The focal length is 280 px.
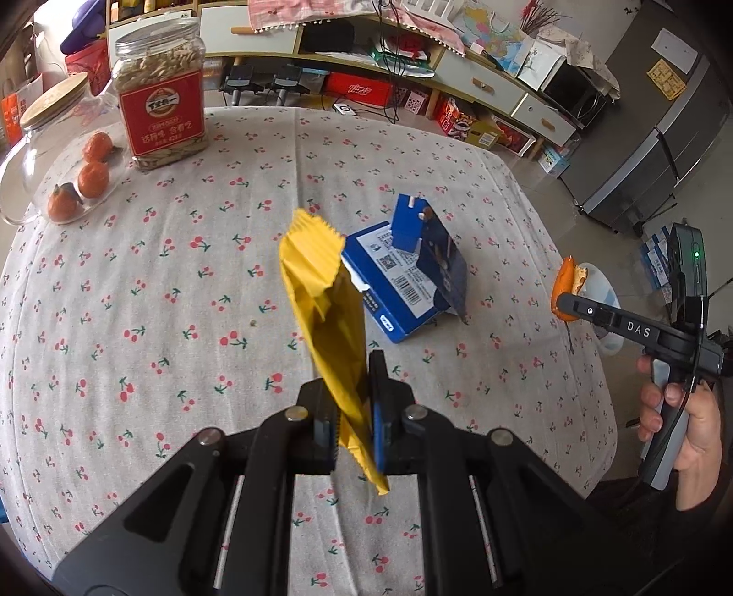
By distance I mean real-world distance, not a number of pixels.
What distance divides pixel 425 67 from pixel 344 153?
0.937 meters

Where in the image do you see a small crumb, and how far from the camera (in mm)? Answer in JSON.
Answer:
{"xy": [252, 323], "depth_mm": 189}

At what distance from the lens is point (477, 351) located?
0.769ft

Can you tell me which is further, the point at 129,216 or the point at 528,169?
the point at 528,169

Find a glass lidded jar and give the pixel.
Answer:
[46, 133]

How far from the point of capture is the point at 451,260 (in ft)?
0.789

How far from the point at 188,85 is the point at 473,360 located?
36.1cm

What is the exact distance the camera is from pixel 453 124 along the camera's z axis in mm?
1041

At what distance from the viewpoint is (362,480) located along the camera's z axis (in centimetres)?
15.9

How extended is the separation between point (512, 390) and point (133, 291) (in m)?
0.339

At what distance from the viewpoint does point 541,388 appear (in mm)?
235

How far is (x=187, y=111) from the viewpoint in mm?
196

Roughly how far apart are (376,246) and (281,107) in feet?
0.843

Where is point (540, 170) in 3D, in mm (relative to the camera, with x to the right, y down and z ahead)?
(1138, -722, 1342)

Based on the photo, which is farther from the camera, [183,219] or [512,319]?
[512,319]

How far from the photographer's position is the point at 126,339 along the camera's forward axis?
15.3 cm

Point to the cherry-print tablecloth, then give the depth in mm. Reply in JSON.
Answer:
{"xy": [160, 321], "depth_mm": 168}

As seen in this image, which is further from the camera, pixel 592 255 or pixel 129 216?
pixel 592 255

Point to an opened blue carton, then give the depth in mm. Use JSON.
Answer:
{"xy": [403, 274], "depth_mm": 221}

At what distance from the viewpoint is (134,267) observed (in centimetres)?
17.7

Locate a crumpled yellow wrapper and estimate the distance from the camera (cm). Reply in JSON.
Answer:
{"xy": [320, 293], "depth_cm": 7.3}

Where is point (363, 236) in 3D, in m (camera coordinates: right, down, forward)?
(0.008, -0.042, 0.227)
